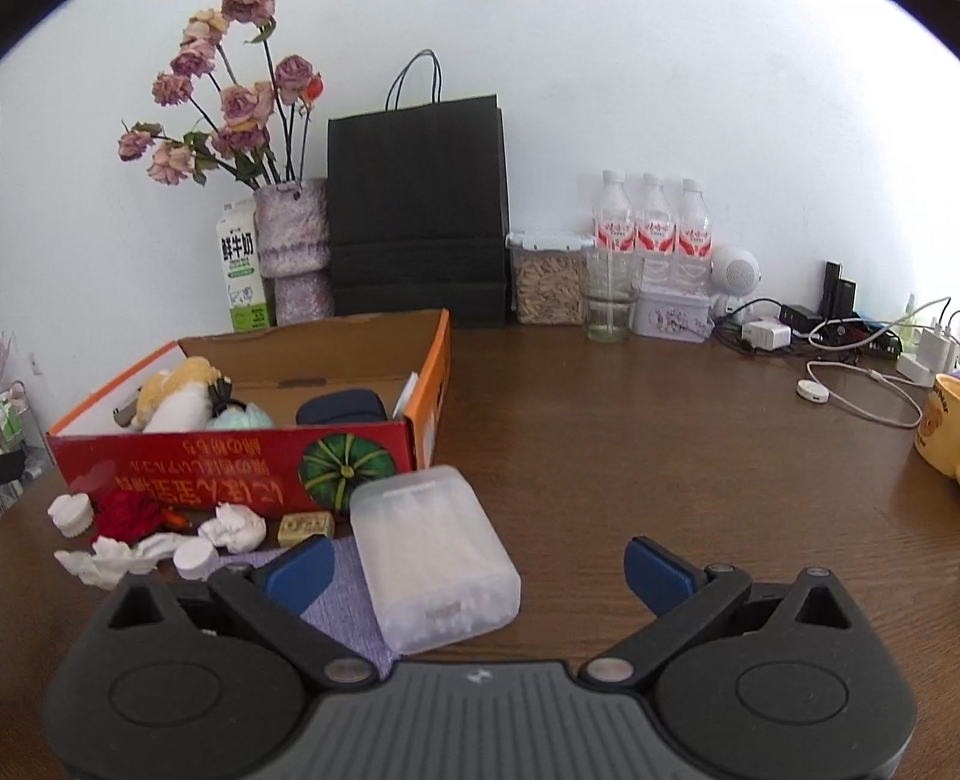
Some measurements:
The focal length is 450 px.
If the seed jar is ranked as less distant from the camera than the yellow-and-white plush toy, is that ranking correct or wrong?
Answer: Wrong
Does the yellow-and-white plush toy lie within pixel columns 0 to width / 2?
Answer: Yes
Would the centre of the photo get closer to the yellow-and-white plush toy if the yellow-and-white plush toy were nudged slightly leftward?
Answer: No
